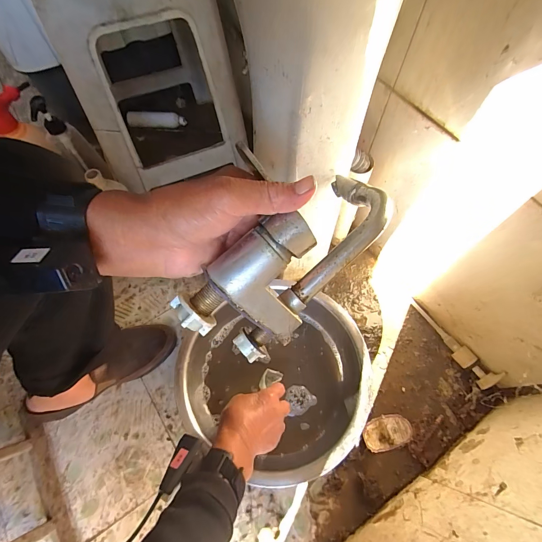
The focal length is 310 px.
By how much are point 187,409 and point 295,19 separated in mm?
548

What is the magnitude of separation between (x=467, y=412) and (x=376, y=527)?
0.281 m

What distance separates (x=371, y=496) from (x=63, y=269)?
0.622 meters

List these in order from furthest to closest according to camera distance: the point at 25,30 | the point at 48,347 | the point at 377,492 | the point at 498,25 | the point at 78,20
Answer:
the point at 25,30 → the point at 377,492 → the point at 78,20 → the point at 48,347 → the point at 498,25

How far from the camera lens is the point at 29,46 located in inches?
27.37

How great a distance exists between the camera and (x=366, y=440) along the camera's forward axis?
1.950 feet

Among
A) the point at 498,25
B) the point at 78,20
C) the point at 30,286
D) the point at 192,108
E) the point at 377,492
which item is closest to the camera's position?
the point at 30,286

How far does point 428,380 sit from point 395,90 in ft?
1.819

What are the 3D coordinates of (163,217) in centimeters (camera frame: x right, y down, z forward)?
(-7.4, -3.7, 21.3)

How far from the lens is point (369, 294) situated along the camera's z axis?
2.394 feet

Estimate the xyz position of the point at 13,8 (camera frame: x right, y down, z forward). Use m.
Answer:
(-0.525, -0.534, 0.630)

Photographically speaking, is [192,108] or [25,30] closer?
[25,30]

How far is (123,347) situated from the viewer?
60.4cm

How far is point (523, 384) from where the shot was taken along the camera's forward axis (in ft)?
1.860

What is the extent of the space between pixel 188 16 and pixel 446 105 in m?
0.447

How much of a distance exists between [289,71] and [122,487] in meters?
0.718

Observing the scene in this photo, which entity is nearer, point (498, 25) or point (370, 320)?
point (498, 25)

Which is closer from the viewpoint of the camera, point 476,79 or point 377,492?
point 476,79

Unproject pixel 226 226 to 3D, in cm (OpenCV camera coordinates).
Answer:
(-3.2, -3.2, 22.4)

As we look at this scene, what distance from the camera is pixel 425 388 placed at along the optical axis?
2.096 feet

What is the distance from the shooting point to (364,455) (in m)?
0.585

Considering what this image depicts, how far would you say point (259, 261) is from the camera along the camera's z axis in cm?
23.8

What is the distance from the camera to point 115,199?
222 millimetres
